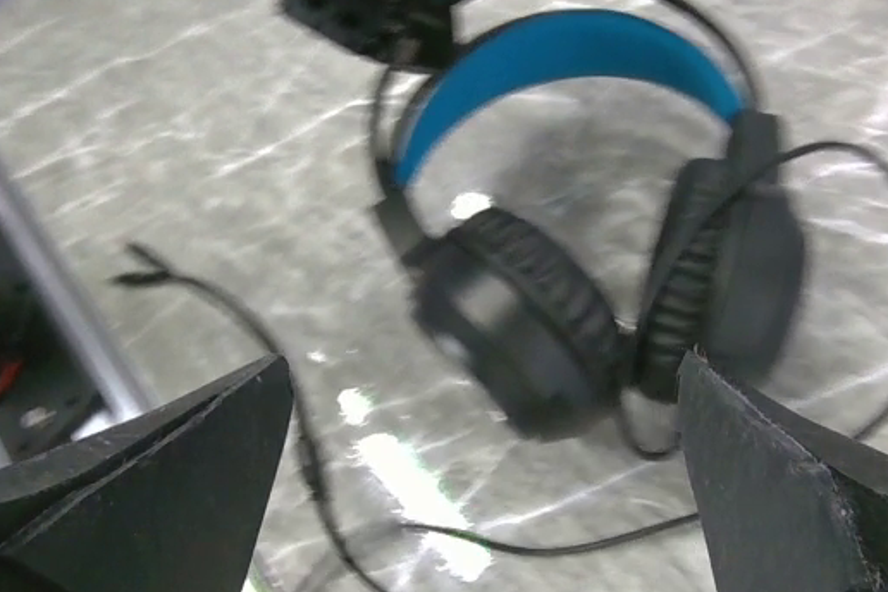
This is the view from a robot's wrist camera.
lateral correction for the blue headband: right
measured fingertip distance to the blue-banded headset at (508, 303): 10 centimetres
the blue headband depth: 33 centimetres
